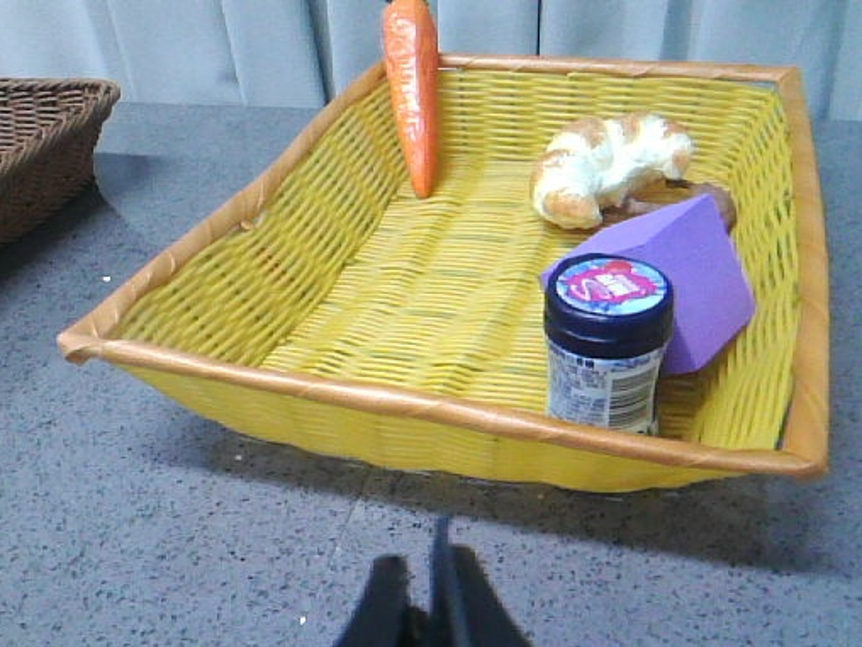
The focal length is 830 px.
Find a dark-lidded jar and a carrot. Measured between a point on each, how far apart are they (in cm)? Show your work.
Dark-lidded jar: pixel (606, 301), depth ≈ 30.7 cm
Carrot: pixel (409, 34), depth ≈ 56.0 cm
Gap across the image ≈ 21.6 cm
Depth gap = 56.0 - 30.7 = 25.3 cm
Total distance = √(gap across the image² + depth gap²) = √(21.6² + 25.3²) = 33.3 cm
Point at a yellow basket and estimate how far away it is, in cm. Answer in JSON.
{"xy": [338, 315], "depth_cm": 46.3}
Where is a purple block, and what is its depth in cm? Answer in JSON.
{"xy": [681, 238], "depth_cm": 35.5}
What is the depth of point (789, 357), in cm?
32.4
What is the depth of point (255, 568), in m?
0.327
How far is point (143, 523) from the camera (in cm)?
35.0
